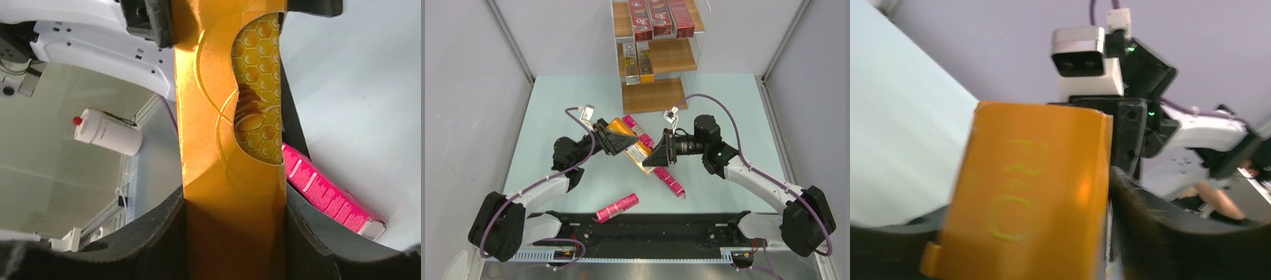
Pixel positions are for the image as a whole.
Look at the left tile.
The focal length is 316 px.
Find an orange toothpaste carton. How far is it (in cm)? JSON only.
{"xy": [218, 116], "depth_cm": 10.8}
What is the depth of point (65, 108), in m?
1.32
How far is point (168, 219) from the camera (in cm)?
9.4
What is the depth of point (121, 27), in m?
0.32
